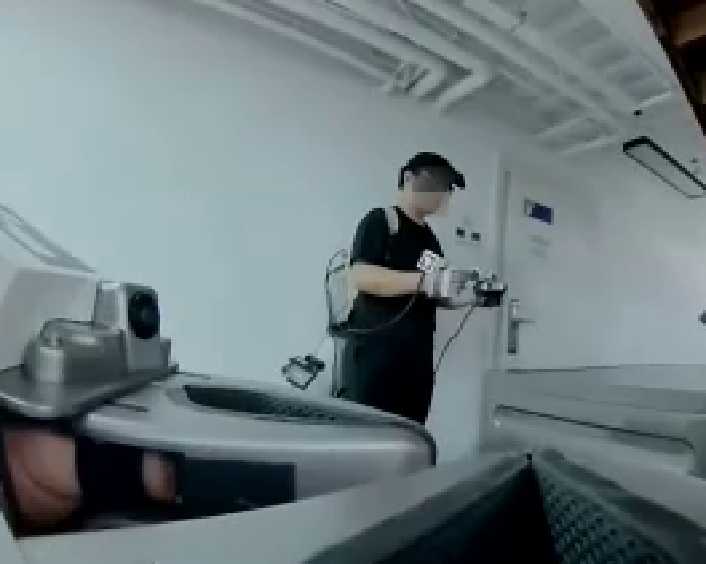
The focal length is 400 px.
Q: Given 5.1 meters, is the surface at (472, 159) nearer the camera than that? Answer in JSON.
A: {"answer": true}
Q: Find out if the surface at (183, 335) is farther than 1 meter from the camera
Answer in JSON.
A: {"answer": true}
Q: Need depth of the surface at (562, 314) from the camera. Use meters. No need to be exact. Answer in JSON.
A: {"answer_m": 2.4}
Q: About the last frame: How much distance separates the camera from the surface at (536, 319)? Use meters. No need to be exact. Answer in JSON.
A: {"answer_m": 2.4}
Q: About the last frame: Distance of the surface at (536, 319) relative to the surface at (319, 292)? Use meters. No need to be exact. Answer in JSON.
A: {"answer_m": 1.3}
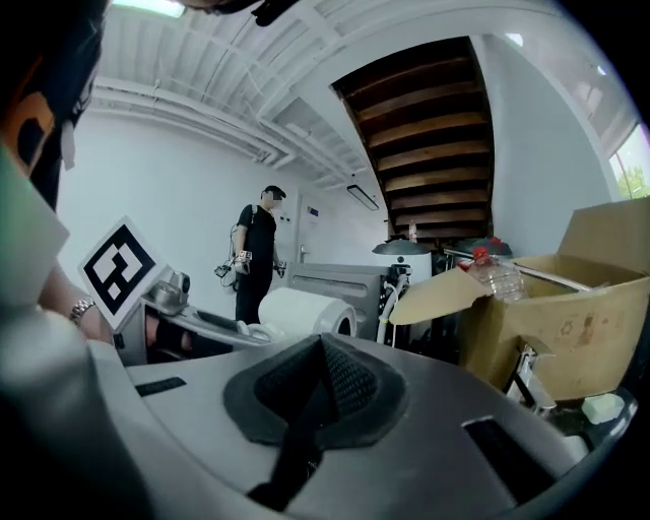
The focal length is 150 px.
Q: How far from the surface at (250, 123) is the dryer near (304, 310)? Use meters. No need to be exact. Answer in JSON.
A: {"answer_m": 2.3}
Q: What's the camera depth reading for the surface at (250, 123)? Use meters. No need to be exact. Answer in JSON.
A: {"answer_m": 1.4}
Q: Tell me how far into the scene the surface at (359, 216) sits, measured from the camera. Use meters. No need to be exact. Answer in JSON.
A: {"answer_m": 3.7}
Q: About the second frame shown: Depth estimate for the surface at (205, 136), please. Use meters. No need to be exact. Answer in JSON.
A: {"answer_m": 1.3}
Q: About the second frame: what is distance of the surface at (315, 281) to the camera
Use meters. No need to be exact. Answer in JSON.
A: {"answer_m": 0.7}
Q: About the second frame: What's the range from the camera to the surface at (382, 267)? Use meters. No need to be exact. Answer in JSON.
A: {"answer_m": 0.5}
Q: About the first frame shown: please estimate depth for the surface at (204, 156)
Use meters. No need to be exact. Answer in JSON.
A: {"answer_m": 1.9}
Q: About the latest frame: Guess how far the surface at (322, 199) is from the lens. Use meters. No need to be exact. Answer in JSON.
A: {"answer_m": 2.8}
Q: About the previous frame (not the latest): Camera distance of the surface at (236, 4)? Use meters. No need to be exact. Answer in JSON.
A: {"answer_m": 1.8}
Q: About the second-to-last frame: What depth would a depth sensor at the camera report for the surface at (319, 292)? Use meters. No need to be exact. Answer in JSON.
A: {"answer_m": 2.1}
